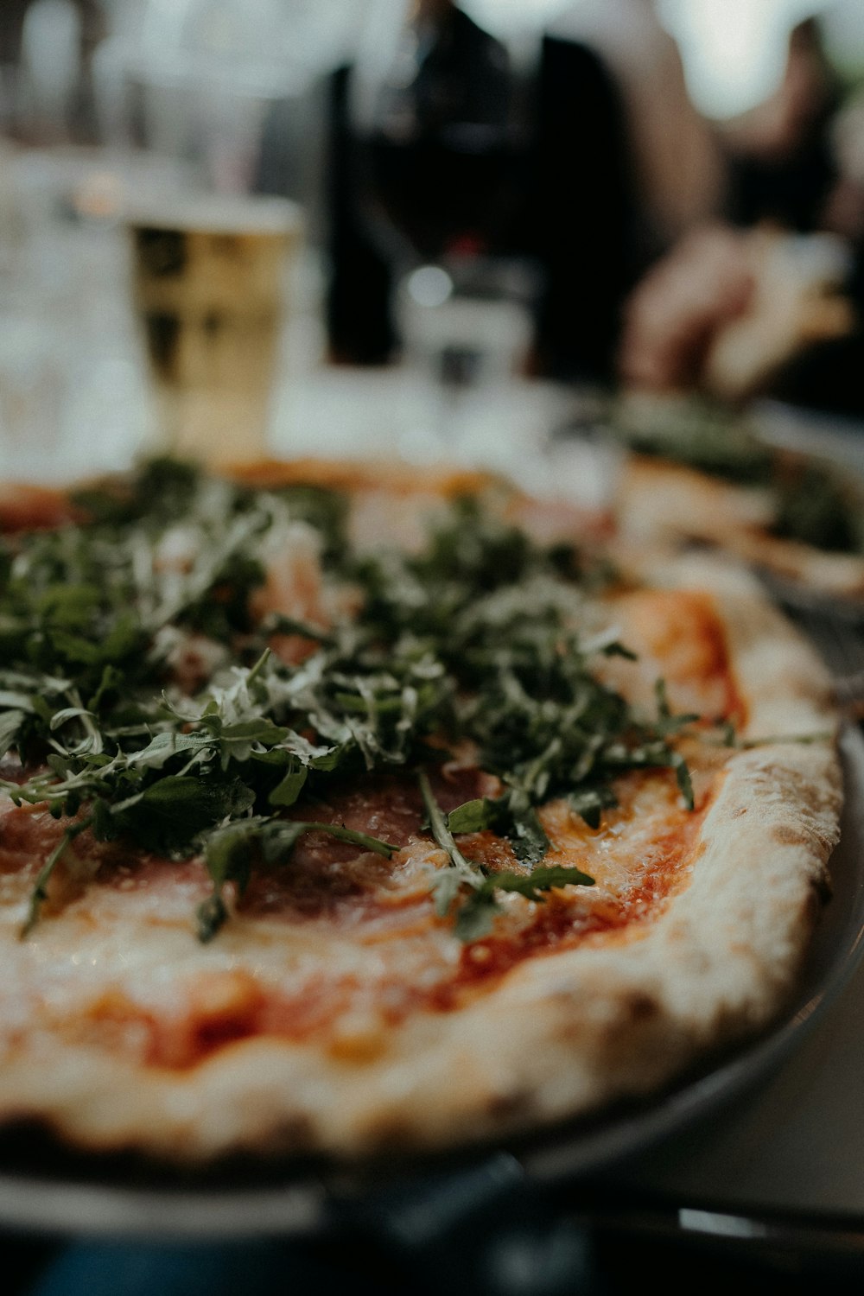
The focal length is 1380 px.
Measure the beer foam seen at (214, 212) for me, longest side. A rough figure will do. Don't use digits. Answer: eight centimetres
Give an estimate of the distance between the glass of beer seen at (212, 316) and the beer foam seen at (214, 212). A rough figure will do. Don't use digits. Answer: five centimetres
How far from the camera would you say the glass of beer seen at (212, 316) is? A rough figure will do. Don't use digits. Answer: sixty-two centimetres
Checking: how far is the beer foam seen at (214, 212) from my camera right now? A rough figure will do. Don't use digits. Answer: sixty-two centimetres
